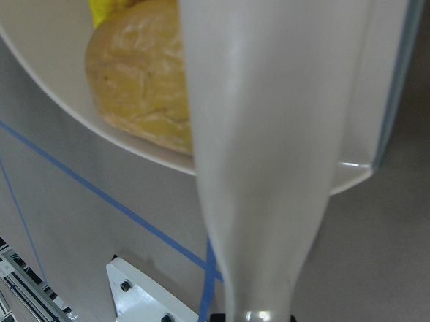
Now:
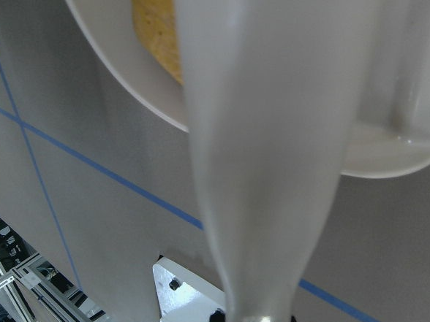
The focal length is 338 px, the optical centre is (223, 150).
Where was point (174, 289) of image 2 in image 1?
[125, 290]
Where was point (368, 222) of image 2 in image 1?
hidden
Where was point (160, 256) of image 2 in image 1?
[114, 256]
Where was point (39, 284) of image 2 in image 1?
[12, 273]
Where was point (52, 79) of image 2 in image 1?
[7, 68]
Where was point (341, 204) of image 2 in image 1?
hidden
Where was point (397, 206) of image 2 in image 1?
[329, 223]
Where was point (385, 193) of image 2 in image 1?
hidden
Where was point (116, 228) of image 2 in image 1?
[74, 225]
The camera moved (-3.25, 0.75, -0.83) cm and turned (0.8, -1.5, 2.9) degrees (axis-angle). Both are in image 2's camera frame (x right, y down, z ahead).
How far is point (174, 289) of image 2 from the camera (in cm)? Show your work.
Same point in image 1: (125, 290)
Lens distortion: small
Corrected for the turn = (125, 290) rotated by (-0.8, 1.5, -2.9) degrees = (141, 299)
Disparity in x = 141 − 174 = -33 px
Pixels from centre = 141 − 223 = -82 px
Depth = (focal length × move right − pixels from centre × move ahead) / disparity = (338 × (-3.25) − (-82) × (-0.83)) / (-33) = (-1098.5 − 68.06) / (-33) = -1166.56 / (-33) = 35.4 cm
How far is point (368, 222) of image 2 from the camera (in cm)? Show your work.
Same point in image 1: hidden, so can't triangulate
Depth ≈ 20.1 cm
